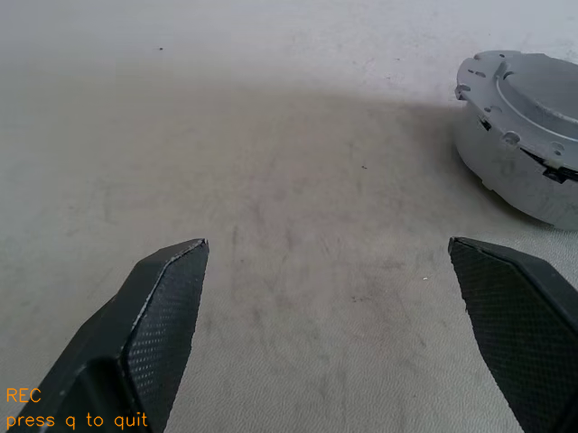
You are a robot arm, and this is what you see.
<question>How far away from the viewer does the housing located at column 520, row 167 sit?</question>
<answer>Approximately 15.4 centimeters</answer>
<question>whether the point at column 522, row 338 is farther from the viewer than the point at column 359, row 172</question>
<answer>No</answer>
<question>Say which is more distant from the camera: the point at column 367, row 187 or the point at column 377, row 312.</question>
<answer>The point at column 367, row 187</answer>
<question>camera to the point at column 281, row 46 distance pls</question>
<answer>Approximately 25.7 centimeters</answer>
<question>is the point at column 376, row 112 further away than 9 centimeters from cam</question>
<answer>Yes</answer>
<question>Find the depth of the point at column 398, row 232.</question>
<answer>Approximately 15.9 centimeters</answer>
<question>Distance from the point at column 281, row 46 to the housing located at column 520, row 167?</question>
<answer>Approximately 18.0 centimeters</answer>
